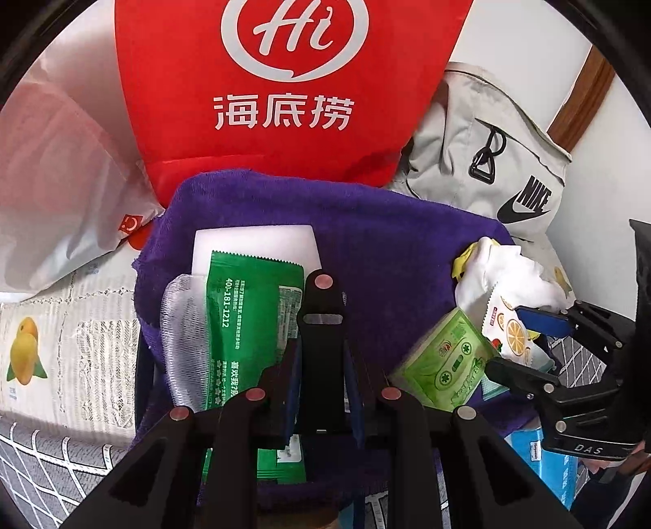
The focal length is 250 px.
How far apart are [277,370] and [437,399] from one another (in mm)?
105

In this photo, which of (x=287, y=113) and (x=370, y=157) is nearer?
(x=287, y=113)

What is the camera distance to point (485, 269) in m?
0.167

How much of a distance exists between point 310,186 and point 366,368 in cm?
14.6

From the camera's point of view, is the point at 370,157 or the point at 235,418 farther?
the point at 370,157

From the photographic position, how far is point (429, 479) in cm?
4.2

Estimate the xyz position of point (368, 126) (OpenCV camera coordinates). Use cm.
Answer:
(3.6, -11.9, 16.2)

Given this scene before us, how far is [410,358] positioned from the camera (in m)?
0.146

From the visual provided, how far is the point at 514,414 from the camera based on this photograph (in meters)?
0.131

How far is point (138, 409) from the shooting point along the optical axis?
0.297ft

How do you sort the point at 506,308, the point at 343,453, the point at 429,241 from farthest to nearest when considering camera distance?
the point at 429,241
the point at 506,308
the point at 343,453

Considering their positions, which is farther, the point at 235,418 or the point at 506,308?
the point at 506,308

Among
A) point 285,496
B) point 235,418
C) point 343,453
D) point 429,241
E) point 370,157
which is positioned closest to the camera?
point 235,418

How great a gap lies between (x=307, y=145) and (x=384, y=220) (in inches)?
3.68

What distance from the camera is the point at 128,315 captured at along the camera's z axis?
142 mm

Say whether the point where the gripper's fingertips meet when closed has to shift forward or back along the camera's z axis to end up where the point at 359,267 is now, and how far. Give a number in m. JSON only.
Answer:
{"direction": "forward", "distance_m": 0.063}

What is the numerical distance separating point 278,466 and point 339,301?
0.306ft

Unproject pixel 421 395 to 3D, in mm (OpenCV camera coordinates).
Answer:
(62, 69, 134)

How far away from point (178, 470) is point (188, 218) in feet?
0.518

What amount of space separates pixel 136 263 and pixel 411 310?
0.196 m

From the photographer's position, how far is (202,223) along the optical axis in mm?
166

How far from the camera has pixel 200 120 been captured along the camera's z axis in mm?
129

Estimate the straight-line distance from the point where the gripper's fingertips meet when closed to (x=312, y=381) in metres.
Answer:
0.022

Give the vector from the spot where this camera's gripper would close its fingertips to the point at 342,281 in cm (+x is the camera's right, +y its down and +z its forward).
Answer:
(1.6, -3.6, 5.4)

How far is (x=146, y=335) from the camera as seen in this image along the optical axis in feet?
0.352

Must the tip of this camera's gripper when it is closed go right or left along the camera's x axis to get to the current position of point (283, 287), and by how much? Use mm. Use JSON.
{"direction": "left", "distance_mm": 20}

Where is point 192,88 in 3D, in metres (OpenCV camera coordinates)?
(-0.081, -0.122, 0.106)
